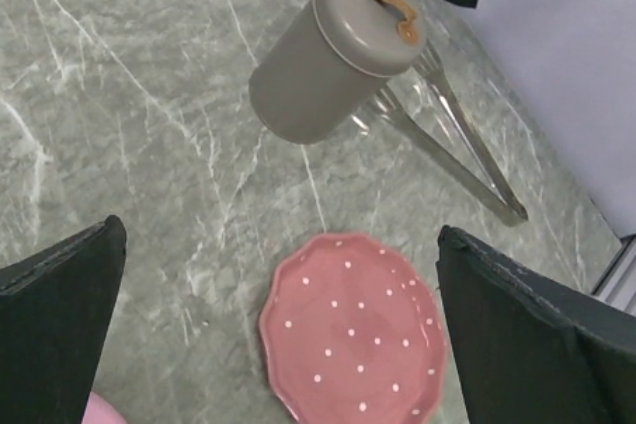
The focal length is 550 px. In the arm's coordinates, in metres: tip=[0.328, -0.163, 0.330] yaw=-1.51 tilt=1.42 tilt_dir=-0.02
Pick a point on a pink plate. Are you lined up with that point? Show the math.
Pink plate: at (351, 329)
Where the gripper would land, going straight down: (90, 384)
Gap right in the picture ≈ 0.218 m
Gap up in the picture ≈ 0.064 m
Picture right, in the arm's axes = (cos(yaw), sin(yaw)) = (cos(-1.51), sin(-1.51)) = (0.061, -0.998)
Picture up, in the arm's axes = (-sin(yaw), cos(yaw)) = (0.998, 0.061)
Move = gap right × picture right + gap up × picture up = 0.218 × (0.061, -0.998) + 0.064 × (0.998, 0.061) = (0.077, -0.214) m
Target = tip + move = (0.328, -0.163) + (0.077, -0.214) = (0.405, -0.377) m
Distance to move = √(0.077² + (-0.214)²) = 0.227 m
Lined up (within 0.02 m)? 0.227 ≥ 0.02, so no
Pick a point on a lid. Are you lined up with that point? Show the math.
Lid: at (369, 20)
Where the gripper would land, going straight down: (90, 384)
Gap right in the picture ≈ 0.143 m
Gap up in the picture ≈ 0.274 m
Picture right, in the arm's axes = (cos(yaw), sin(yaw)) = (cos(-1.51), sin(-1.51)) = (0.061, -0.998)
Picture up, in the arm's axes = (-sin(yaw), cos(yaw)) = (0.998, 0.061)
Move = gap right × picture right + gap up × picture up = 0.143 × (0.061, -0.998) + 0.274 × (0.998, 0.061) = (0.282, -0.126) m
Target = tip + move = (0.328, -0.163) + (0.282, -0.126) = (0.610, -0.289) m
Distance to move = √(0.282² + (-0.126)²) = 0.309 m
Lined up (within 0.02 m)? 0.309 ≥ 0.02, so no
